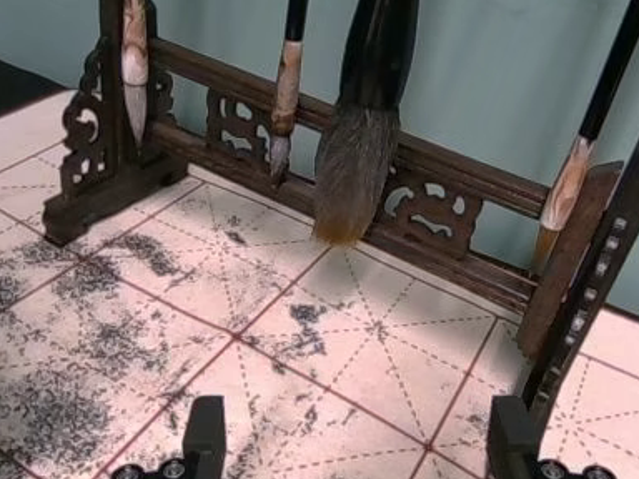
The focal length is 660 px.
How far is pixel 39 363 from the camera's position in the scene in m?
0.285

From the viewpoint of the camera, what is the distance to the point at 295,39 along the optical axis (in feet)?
0.850

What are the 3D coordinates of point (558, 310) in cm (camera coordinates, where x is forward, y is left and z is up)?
(25.6, -9.3, -2.8)

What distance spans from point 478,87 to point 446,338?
0.138m

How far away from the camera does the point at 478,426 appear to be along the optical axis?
11.33 inches

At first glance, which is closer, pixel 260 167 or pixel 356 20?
pixel 356 20

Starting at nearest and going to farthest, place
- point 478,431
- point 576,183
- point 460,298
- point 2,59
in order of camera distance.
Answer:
1. point 576,183
2. point 478,431
3. point 460,298
4. point 2,59

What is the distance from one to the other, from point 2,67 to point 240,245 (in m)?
0.283

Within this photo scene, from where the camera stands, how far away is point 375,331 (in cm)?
32.5

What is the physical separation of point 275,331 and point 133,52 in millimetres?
147

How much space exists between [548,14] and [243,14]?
18.3 cm

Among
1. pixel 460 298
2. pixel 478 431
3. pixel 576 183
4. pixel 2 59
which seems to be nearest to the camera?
pixel 576 183

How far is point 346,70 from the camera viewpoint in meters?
0.240

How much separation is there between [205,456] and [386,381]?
0.168 m

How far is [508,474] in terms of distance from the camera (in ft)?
0.476

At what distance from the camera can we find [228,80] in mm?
302

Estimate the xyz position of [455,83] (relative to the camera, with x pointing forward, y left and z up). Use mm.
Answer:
(361, -76, 87)

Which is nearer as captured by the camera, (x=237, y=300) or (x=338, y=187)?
(x=338, y=187)

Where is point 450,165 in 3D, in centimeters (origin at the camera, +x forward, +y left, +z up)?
(26.3, -5.3, 3.0)

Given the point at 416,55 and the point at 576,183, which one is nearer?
the point at 576,183

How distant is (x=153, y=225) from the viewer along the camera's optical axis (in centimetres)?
37.2

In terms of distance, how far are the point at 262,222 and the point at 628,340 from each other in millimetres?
209

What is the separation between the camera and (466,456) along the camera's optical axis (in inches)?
10.80
